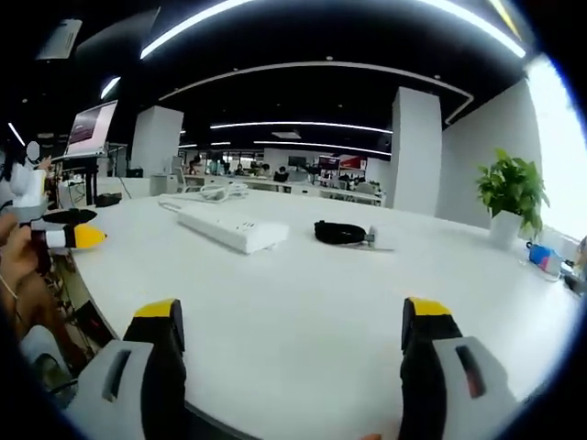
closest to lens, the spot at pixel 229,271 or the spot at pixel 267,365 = The spot at pixel 267,365
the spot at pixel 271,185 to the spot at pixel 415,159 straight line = 2.291 m
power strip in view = Y
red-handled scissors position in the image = Not in view
